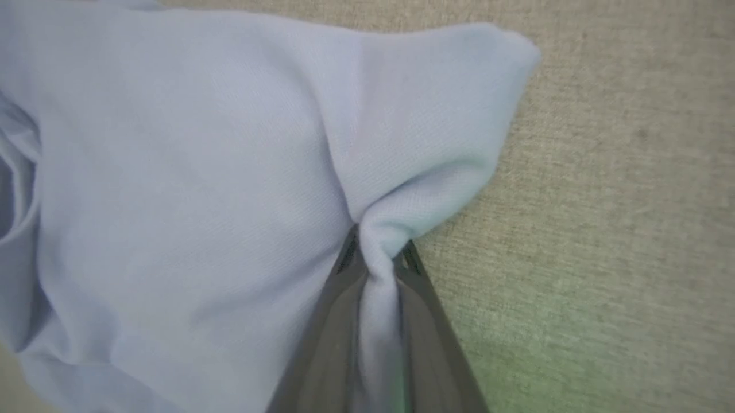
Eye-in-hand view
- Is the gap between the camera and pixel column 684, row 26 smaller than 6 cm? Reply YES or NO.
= NO.
